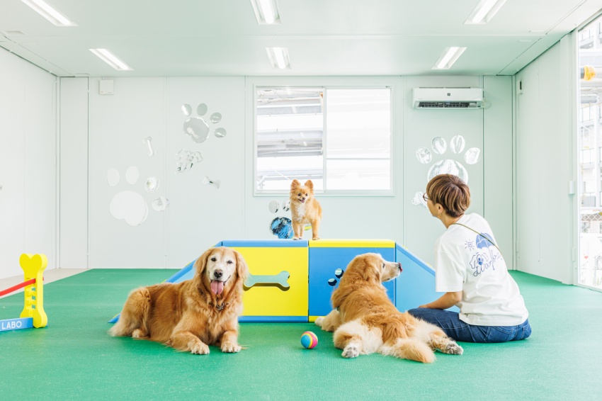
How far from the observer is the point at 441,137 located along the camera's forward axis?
7809 millimetres

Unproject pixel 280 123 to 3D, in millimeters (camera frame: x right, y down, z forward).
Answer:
(-325, -1237, 8016)

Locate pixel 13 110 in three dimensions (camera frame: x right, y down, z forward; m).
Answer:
(-3.87, -1.21, 6.71)

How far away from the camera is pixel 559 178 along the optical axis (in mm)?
6281

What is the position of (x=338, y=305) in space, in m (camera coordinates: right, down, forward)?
(0.24, 0.67, 3.19)

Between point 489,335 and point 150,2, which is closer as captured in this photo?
point 489,335

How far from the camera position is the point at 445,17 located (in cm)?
547

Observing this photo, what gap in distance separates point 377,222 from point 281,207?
1.53 m

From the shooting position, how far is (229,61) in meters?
7.09

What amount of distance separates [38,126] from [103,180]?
1214 millimetres

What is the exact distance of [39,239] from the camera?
7.43m

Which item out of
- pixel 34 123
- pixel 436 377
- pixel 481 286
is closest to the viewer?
pixel 436 377

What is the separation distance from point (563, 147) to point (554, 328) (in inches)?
132

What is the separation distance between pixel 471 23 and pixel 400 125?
2.33 metres

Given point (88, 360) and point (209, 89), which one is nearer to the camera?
point (88, 360)

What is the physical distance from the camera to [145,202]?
7891 millimetres

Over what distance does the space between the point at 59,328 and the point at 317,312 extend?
1.88 m

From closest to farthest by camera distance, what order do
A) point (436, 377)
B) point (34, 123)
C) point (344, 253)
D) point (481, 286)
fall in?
point (436, 377) → point (481, 286) → point (344, 253) → point (34, 123)

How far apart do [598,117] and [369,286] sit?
4.14 metres

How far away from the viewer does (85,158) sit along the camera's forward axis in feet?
26.2

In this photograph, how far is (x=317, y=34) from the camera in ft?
19.8

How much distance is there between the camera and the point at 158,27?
5809mm

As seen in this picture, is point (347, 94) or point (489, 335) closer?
point (489, 335)
